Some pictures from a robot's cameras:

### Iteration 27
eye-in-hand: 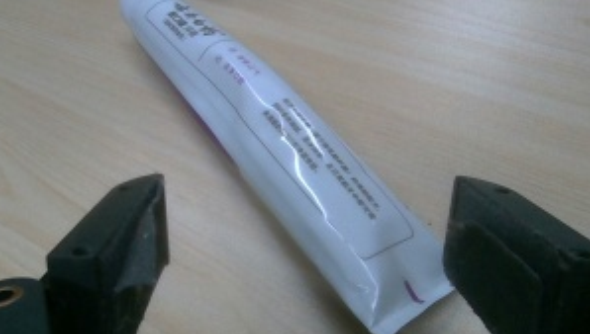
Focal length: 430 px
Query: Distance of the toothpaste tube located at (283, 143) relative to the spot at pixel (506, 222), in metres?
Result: ~0.07 meters
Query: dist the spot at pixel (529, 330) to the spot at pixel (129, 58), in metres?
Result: 0.21 meters
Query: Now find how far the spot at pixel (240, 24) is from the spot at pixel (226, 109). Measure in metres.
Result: Looks like 0.09 meters.

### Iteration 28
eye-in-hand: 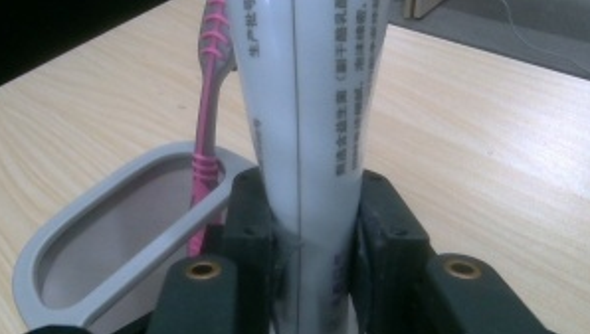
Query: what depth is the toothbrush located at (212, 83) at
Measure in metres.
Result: It's roughly 0.13 meters from the lens.
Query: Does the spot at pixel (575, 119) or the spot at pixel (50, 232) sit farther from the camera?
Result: It would be the spot at pixel (575, 119).
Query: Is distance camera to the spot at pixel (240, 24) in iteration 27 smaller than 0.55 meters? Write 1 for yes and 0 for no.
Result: 1
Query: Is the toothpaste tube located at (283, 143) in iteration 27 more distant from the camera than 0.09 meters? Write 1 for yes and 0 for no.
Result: 1
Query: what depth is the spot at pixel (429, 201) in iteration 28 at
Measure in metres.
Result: About 0.27 meters.
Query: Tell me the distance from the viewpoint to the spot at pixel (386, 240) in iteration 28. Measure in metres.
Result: Close to 0.07 meters.
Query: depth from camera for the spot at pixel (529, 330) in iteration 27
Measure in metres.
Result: Its depth is about 0.07 meters.
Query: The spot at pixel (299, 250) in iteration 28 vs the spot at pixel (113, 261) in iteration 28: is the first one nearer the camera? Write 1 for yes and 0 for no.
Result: 1
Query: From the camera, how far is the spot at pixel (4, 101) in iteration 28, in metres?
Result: I'd say 0.39 meters.
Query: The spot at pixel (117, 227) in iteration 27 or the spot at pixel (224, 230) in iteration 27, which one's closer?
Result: Pretty sure it's the spot at pixel (117, 227) in iteration 27.
